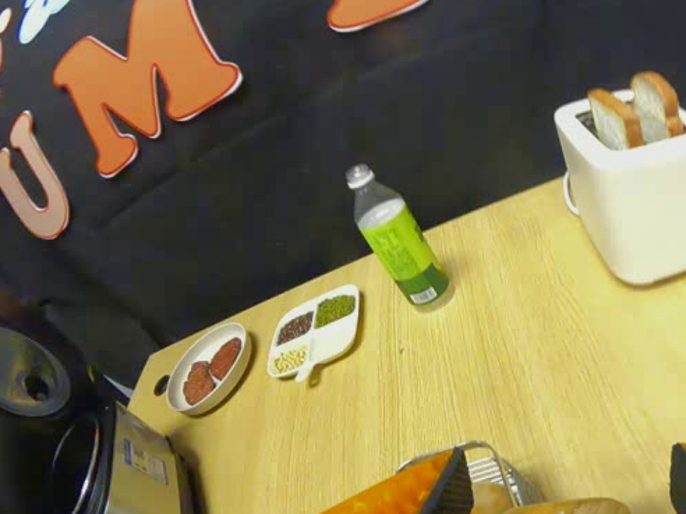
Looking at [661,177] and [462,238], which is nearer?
[661,177]

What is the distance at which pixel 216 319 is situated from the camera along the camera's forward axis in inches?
37.43

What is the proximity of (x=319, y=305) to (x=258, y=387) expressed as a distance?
0.567 feet

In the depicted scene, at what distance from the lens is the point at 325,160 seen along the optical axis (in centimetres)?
73.0

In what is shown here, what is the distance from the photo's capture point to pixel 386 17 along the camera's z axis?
0.586 meters

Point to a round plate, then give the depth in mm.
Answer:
(209, 367), 740 mm

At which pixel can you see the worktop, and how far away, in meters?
(640, 376), 0.294 meters

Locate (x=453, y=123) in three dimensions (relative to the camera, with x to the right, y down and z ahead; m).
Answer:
(0.162, -0.240, 0.660)

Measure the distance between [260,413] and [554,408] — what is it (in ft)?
1.337

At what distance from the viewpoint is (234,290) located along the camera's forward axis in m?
0.900

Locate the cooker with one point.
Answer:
[116,488]

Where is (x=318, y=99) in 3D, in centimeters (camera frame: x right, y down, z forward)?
(-5.9, -27.4, 67.4)

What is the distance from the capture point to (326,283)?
77.1cm

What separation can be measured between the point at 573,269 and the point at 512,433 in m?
0.237

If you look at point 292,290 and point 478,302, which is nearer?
point 478,302

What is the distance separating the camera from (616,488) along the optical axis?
0.766ft

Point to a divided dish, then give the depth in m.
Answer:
(314, 335), 0.633 m

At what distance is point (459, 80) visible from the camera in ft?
2.035

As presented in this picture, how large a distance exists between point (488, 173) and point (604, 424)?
0.523 m

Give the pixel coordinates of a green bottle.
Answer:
[398,238]

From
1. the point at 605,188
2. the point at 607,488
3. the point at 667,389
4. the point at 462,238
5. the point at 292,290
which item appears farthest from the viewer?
the point at 292,290

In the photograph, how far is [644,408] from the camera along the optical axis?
0.268 meters

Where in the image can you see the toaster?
[644,192]
